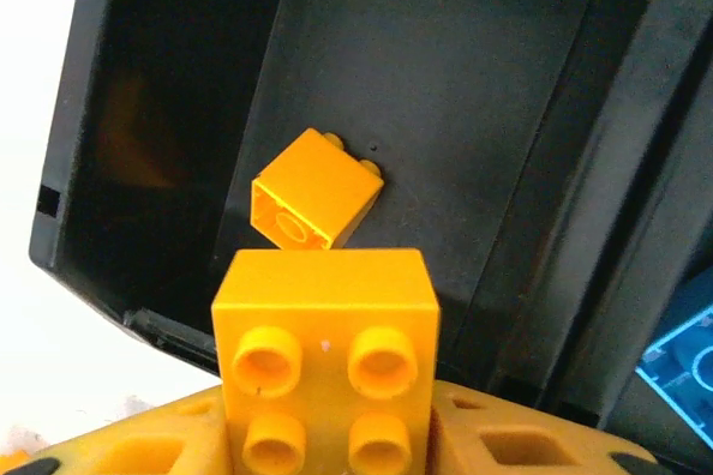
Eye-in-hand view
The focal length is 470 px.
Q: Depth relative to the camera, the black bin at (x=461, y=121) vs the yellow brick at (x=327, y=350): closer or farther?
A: farther
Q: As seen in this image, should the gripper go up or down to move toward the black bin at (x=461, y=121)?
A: up
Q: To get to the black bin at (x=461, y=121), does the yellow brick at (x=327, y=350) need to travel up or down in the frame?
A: up
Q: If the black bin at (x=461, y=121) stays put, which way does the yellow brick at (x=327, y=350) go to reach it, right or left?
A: right
